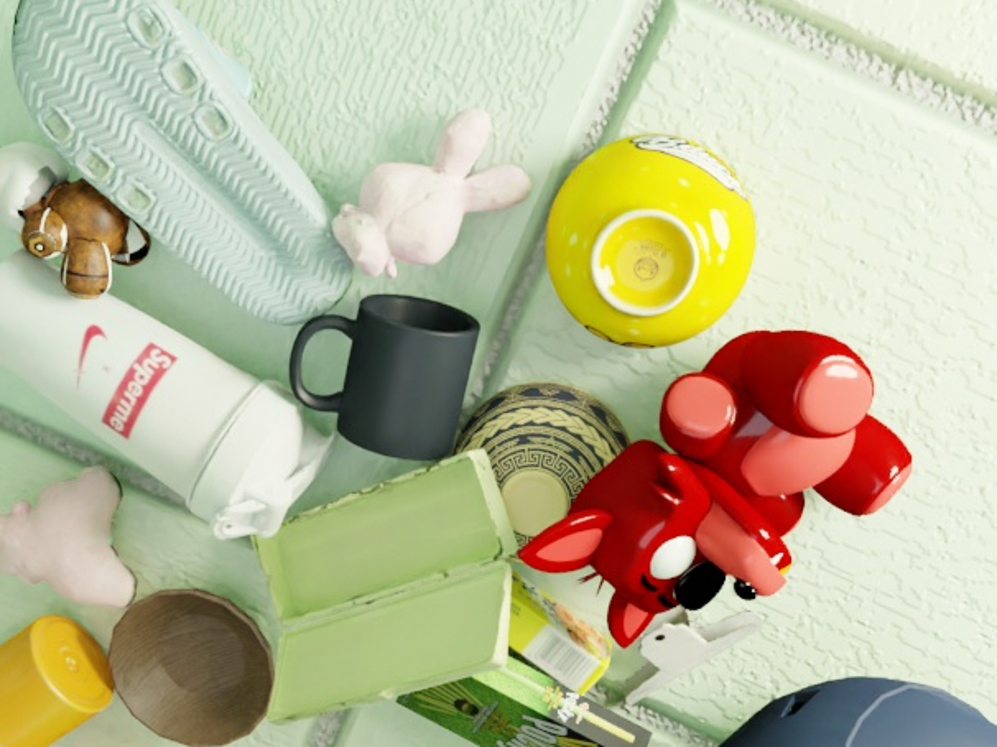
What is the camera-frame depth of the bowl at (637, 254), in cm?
82.9
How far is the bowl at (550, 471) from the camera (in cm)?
89.9
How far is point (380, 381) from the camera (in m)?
0.846
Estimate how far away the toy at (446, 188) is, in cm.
85.5
